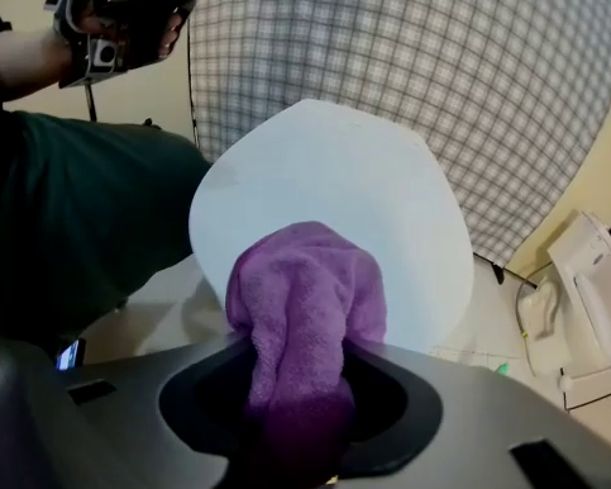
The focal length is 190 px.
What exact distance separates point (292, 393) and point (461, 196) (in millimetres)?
1007

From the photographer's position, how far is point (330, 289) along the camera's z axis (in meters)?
0.095

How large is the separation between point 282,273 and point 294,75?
818 mm

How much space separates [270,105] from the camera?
702 mm

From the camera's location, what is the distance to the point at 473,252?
89.9 cm

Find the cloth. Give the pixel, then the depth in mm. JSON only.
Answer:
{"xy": [305, 305], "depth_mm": 87}

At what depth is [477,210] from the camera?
73.0cm

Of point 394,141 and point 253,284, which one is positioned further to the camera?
point 394,141

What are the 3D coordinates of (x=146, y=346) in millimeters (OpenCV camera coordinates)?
(-539, 350, 493)

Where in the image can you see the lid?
(333, 191)

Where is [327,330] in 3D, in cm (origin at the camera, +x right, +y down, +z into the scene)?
(1.0, 3.8, 8.2)

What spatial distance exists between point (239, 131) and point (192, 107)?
342 millimetres

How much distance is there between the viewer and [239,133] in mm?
831

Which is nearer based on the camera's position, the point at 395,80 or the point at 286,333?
the point at 286,333

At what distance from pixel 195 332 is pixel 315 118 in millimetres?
734

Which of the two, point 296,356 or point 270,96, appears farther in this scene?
point 270,96

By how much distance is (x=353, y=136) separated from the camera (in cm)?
37.8

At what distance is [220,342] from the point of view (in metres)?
0.075

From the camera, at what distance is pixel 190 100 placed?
2.539 feet
